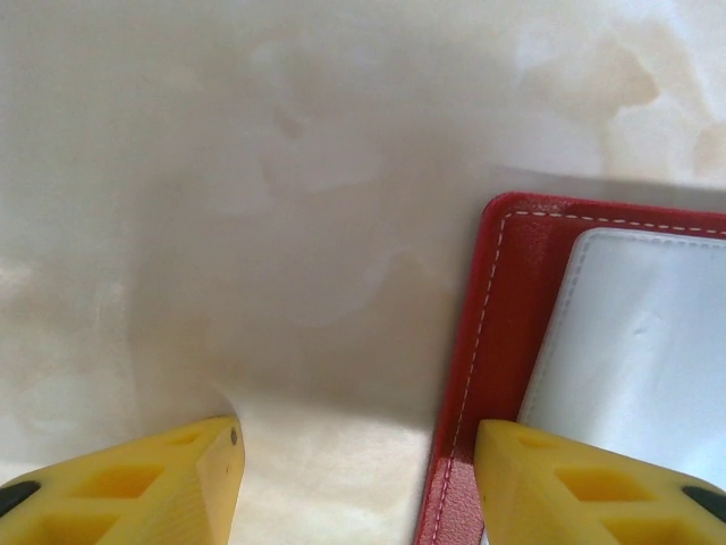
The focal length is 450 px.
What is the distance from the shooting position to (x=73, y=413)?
0.089m

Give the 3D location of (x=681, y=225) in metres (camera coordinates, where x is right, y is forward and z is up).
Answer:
(0.061, 0.082, 0.009)

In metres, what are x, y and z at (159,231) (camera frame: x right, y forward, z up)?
(-0.034, 0.078, 0.008)

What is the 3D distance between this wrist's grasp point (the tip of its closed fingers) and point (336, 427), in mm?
5

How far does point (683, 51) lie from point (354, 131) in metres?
0.057

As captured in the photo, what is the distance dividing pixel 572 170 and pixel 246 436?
8.3 cm

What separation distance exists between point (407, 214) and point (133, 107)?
49 millimetres

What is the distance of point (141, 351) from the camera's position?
3.36 inches

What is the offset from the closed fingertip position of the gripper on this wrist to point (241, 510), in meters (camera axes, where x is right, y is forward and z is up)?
(-0.027, 0.007, -0.019)

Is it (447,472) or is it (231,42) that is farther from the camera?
(447,472)

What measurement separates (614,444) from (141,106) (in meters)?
0.114

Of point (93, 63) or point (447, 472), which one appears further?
point (447, 472)

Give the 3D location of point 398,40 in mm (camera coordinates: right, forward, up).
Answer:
(7, 70, 37)

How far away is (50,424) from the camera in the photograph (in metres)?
0.089

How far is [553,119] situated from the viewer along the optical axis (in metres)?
0.077

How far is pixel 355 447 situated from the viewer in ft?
0.318

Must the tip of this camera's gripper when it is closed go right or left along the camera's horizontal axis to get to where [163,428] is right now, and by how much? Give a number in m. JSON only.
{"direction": "left", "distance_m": 0.040}

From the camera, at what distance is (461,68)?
0.238ft

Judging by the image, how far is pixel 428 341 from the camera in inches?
3.52

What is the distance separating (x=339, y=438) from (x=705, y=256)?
8.1 cm

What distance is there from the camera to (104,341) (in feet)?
0.275

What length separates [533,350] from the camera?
0.088 m

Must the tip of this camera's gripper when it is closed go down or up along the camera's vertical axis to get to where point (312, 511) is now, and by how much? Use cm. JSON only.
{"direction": "down", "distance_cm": 2.0}

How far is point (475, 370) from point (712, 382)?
5.2 cm
